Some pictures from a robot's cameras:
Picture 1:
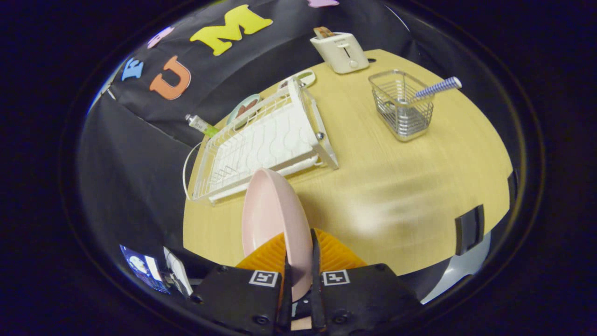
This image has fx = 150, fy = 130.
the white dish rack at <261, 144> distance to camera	15.2 inches
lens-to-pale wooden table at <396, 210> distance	6.6 inches
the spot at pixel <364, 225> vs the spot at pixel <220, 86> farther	the spot at pixel <220, 86>
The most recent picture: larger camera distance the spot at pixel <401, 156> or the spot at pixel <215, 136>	the spot at pixel <215, 136>
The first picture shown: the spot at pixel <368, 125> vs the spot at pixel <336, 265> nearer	the spot at pixel <336, 265>
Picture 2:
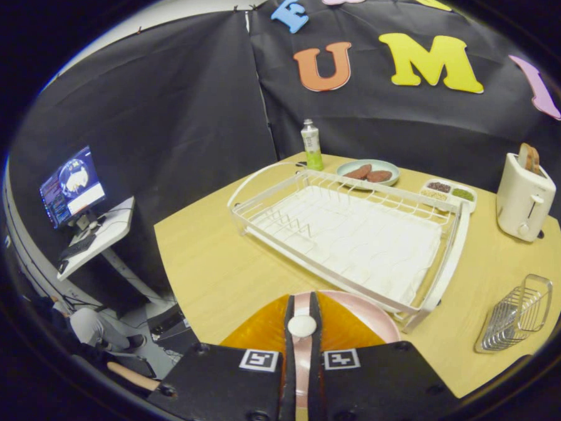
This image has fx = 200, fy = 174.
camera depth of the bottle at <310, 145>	25.6 inches
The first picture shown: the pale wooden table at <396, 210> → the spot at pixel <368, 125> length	7.1 inches
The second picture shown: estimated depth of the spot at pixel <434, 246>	11.4 inches
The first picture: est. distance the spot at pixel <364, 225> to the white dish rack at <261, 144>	12.9 inches
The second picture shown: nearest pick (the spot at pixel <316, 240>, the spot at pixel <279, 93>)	the spot at pixel <316, 240>
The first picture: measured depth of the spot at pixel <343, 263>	3.1 inches
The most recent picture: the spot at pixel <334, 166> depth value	29.4 inches
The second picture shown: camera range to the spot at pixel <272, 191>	20.1 inches
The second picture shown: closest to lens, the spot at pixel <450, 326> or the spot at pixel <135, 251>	the spot at pixel <450, 326>
